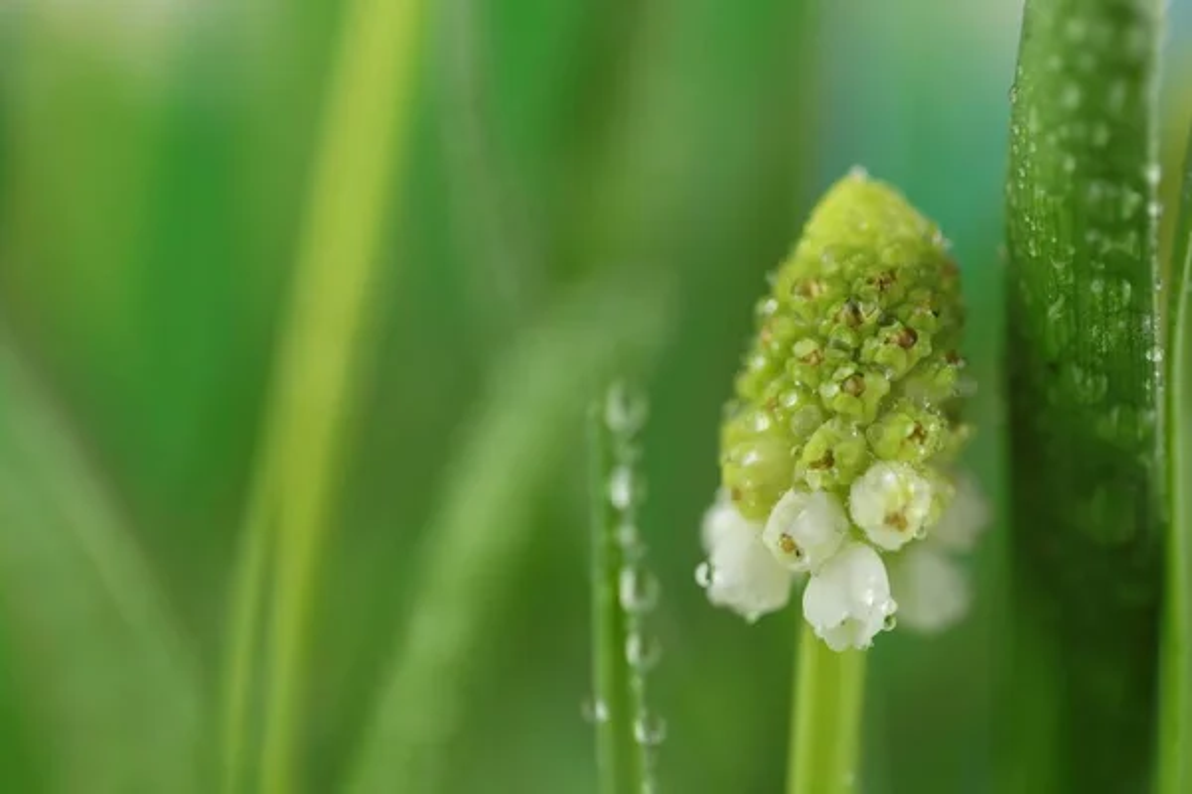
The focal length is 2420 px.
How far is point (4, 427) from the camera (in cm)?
13.6
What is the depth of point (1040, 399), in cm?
10.8
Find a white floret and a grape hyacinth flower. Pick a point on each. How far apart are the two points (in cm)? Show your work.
White floret: pixel (742, 564), depth ≈ 10.5 cm
Grape hyacinth flower: pixel (849, 433), depth ≈ 10.0 cm
Gap in the image plane ≈ 0.7 cm
Depth gap = 10.5 − 10.0 = 0.5 cm
Straight-line distance = √(gap in the image plane² + depth gap²) = √(0.7² + 0.5²) = 0.9 cm
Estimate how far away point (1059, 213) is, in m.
0.101
